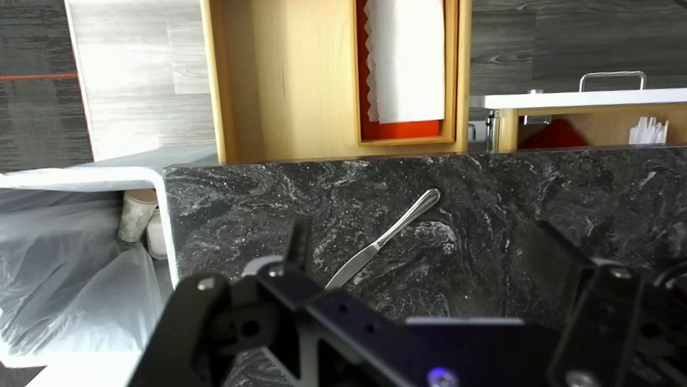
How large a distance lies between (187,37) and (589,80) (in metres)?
1.38

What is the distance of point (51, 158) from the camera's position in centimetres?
136.6

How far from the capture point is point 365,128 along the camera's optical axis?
656mm

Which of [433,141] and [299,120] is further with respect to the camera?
[299,120]

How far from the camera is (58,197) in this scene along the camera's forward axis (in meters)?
0.88

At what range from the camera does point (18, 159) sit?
4.471 feet

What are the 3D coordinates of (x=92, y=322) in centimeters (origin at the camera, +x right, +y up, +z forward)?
(-53.3, -26.9, 82.7)

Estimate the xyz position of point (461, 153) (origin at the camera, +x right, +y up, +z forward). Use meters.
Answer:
(0.160, 0.057, 0.548)

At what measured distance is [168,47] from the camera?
1.30 m

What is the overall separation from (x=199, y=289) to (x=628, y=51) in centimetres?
170.1

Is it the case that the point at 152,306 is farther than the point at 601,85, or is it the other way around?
the point at 601,85

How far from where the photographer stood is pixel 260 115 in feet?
2.16

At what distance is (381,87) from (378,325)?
59.3 centimetres

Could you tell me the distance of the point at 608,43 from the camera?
135.6cm

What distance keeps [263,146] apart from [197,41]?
0.83 metres

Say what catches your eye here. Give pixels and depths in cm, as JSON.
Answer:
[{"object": "lined bin", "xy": [80, 268], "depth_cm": 92.3}]

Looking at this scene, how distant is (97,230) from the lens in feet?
3.28

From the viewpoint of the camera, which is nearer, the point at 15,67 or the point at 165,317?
the point at 165,317
